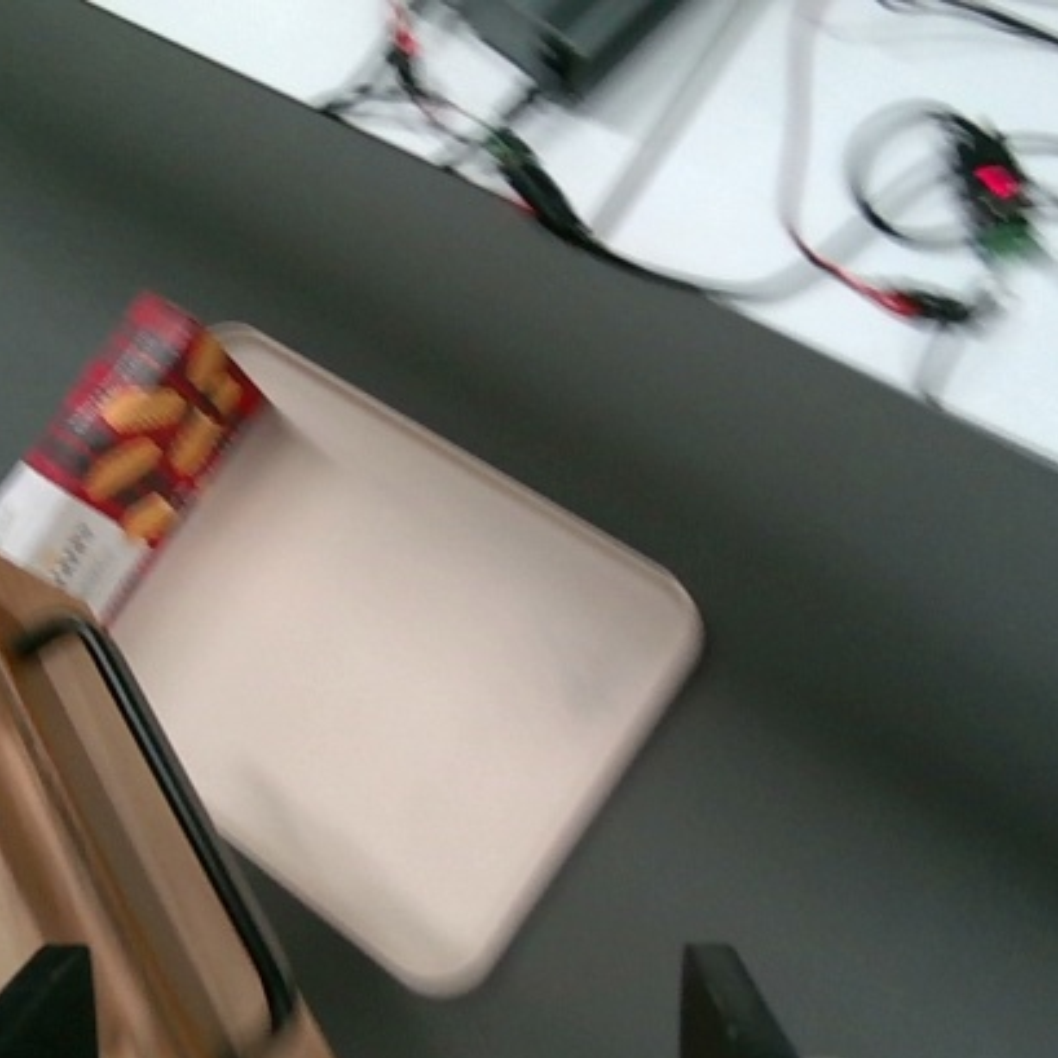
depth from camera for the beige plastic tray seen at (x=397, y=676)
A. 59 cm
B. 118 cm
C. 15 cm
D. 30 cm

A

